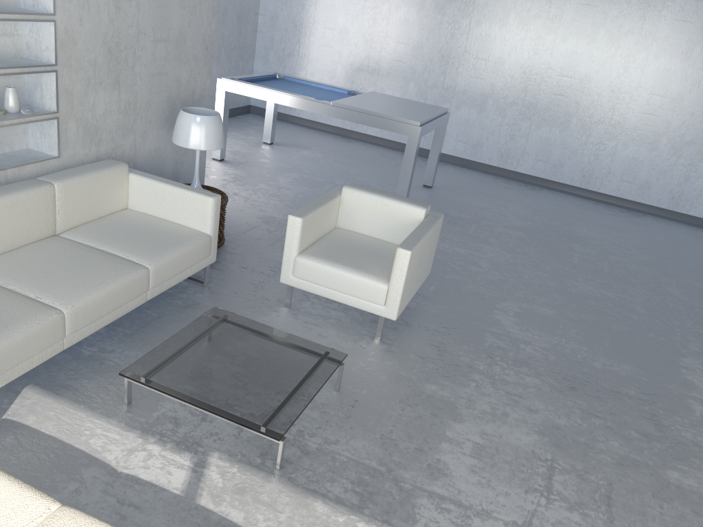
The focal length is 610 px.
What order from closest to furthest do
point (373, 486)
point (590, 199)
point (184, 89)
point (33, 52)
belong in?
point (373, 486), point (33, 52), point (184, 89), point (590, 199)

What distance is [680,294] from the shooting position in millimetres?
5012

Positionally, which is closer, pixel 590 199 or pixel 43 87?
pixel 43 87

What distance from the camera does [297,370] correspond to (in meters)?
2.81

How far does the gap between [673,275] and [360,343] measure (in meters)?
3.40

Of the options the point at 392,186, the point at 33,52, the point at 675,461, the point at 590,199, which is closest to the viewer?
the point at 675,461

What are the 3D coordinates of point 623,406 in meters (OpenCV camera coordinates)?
(1.49, 0.78, 3.34)

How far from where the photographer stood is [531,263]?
200 inches

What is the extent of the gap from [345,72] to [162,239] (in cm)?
518

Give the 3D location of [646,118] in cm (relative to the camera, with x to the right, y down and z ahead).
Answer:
(331, -163, 684)

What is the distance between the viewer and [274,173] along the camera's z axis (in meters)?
6.17

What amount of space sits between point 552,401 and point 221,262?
2.27 metres

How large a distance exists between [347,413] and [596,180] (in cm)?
552

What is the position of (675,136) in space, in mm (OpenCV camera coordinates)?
(3614, -1414, 6798)

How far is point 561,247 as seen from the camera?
5578 millimetres

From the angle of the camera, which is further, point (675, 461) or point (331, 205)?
point (331, 205)

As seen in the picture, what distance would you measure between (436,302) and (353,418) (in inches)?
57.4

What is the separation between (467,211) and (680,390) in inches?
115

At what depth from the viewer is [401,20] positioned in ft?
24.5

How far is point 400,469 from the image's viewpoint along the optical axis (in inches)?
103

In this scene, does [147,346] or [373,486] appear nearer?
[373,486]

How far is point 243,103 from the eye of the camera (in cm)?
838

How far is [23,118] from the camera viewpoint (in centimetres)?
315
